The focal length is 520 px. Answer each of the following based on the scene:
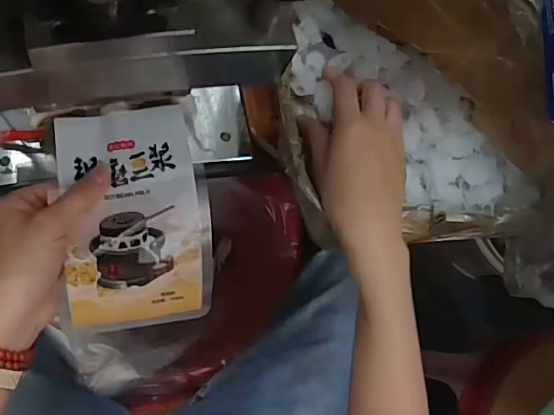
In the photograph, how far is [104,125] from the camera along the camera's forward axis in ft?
1.16

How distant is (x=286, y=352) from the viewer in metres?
0.58

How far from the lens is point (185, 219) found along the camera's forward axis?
0.35 meters

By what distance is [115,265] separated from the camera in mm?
339

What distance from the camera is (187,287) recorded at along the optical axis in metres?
0.36

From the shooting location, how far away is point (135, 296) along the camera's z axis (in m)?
0.35
